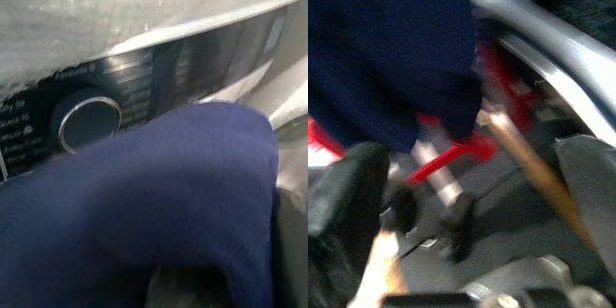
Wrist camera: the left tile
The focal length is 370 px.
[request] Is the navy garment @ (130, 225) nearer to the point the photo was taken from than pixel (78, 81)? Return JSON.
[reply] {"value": true}
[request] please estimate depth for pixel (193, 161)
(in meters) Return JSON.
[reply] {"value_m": 0.065}
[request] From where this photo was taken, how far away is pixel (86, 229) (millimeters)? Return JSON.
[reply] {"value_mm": 73}
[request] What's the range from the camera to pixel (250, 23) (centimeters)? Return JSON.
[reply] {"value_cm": 38.0}
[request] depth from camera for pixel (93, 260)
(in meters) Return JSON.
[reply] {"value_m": 0.074}
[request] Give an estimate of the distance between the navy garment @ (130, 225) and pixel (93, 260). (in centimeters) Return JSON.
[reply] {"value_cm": 1.5}
